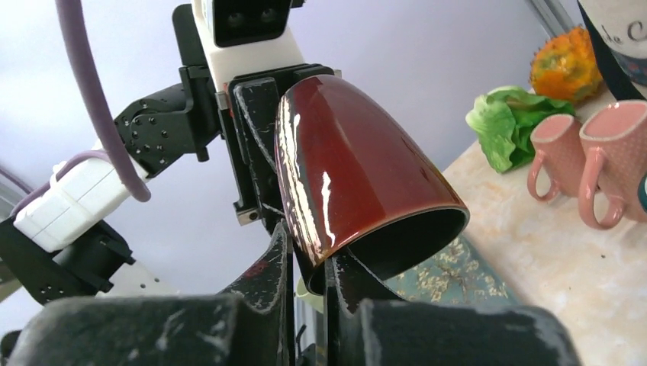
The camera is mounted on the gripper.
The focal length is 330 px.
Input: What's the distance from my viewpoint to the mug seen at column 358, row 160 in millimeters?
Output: 117
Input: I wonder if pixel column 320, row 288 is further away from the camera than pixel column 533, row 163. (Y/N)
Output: N
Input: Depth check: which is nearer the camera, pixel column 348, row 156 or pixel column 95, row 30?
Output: pixel column 348, row 156
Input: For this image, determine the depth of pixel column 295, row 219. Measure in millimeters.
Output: 118
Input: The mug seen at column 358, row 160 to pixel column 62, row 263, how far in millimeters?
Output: 407
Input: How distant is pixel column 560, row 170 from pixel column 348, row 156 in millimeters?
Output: 374
